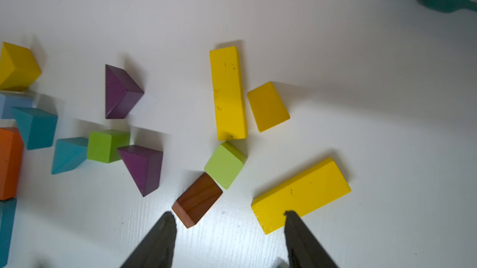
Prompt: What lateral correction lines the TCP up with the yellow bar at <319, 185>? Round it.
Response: 9 cm right

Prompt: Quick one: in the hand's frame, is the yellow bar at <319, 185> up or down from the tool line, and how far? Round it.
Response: 5 cm down

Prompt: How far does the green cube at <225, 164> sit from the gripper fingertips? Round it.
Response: approx. 10 cm

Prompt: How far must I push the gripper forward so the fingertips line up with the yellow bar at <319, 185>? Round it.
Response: approx. 8 cm

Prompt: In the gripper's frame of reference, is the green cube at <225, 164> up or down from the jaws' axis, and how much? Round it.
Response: 4 cm down

